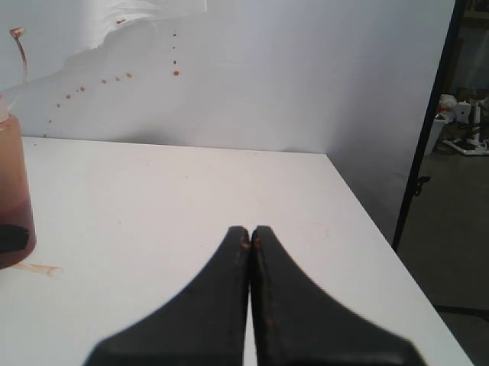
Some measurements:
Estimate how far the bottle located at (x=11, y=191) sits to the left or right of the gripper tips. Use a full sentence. The left/right gap between the gripper fingers and the bottle located at (x=11, y=191) measures 192 millimeters to the left.
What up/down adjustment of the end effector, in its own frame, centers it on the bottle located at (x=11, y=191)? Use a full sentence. For the arm to point straight at the bottle located at (x=11, y=191), its up/down shift in the gripper frame is 55 millimeters down.
